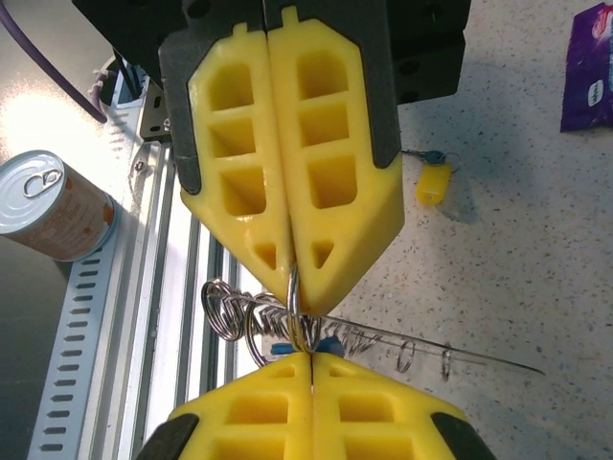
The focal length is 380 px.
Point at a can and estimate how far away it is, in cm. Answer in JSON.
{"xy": [53, 206], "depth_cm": 27.8}
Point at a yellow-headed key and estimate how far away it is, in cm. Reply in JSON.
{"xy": [433, 181], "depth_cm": 29.6}
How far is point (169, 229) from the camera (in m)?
0.330
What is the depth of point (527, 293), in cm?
26.0
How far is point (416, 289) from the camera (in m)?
0.273
